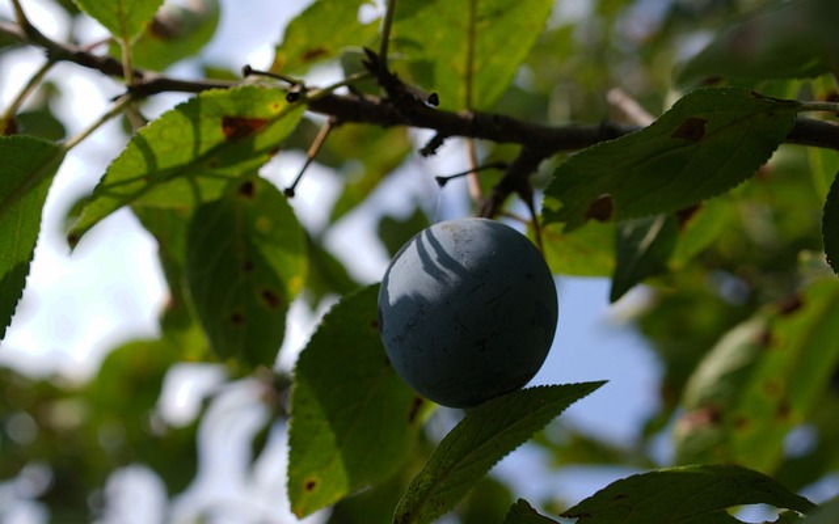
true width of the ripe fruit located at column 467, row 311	27 mm
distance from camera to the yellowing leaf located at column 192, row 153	233 mm
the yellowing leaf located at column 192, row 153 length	42 mm
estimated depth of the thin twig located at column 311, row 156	241 mm
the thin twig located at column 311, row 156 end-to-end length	15 mm
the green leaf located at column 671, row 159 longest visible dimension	40 mm
